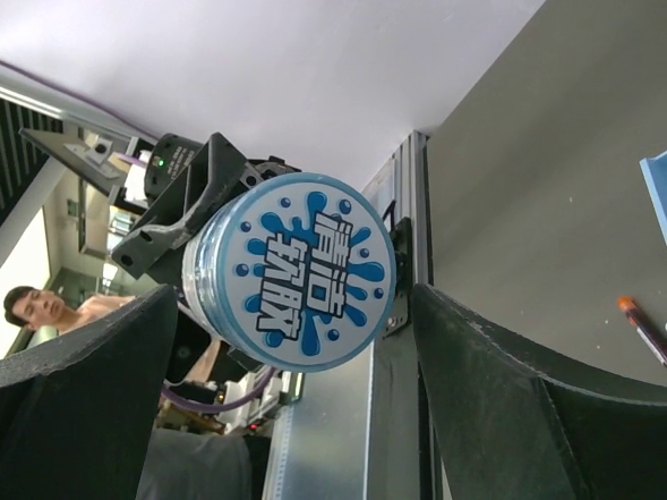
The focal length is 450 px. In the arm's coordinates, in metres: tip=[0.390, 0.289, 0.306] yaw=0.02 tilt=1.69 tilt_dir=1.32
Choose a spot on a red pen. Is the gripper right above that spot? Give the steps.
Red pen: pixel (638, 318)
Going straight down, the gripper lands at: (293, 291)
Gap right in the image ≈ -0.010 m (as if seen from straight overhead; perspective puts the point's pixel right of the landing spot)
Gap up in the image ≈ 0.121 m (as if seen from straight overhead; perspective puts the point's pixel below the landing spot)
Image right, in the arm's axes = (cos(yaw), sin(yaw)) = (cos(0.02), sin(0.02)) = (1.000, 0.020)
Image up, in the arm's axes = (-sin(yaw), cos(yaw)) = (-0.020, 1.000)
Move = gap right × image right + gap up × image up = -0.010 × (1.000, 0.020) + 0.121 × (-0.020, 1.000) = (-0.012, 0.121) m
New position = tip + move = (0.390, 0.289) + (-0.012, 0.121) = (0.378, 0.410) m
Distance to move = √((-0.012)² + 0.121²) = 0.122 m
Lined up (within 0.02 m)? 0.122 ≥ 0.02, so no
